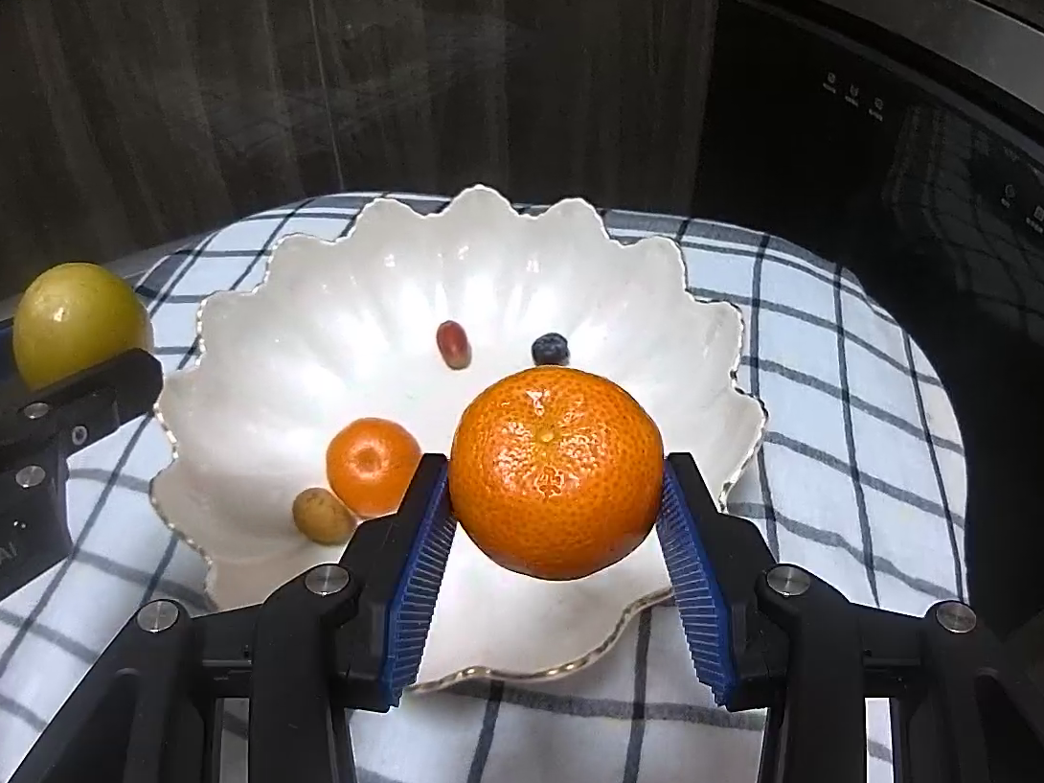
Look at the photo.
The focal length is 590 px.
<question>Suppose a robot must pull the white scalloped plate near (331, 342), not push it, so it ends up further off-centre in the image. Which side of the white scalloped plate near (331, 342) should the gripper hold, left or right?</question>
<answer>Left.</answer>
<question>In the horizontal range covered by the large orange near (555, 480) and the yellow-green round fruit near (80, 316), is the yellow-green round fruit near (80, 316) at the right or left end?</question>
<answer>Left.</answer>
<question>If the arm reached for the image centre instead of the white scalloped plate near (331, 342), which way would it be off from the white scalloped plate near (331, 342), right or left?</question>
<answer>Right.</answer>
<question>Suppose the yellow-green round fruit near (80, 316) gets bumped rightward in the photo. Does that move it toward the centre?</question>
<answer>Yes.</answer>
